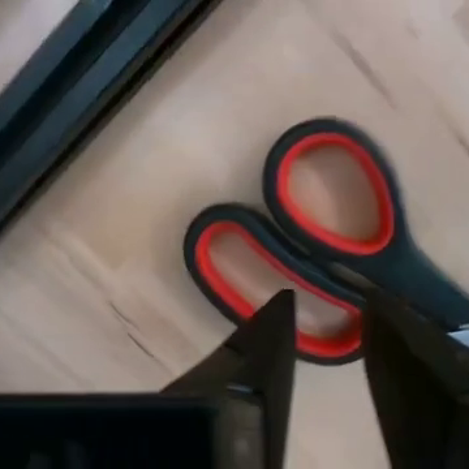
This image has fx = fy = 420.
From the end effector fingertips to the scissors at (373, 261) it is 31 mm.
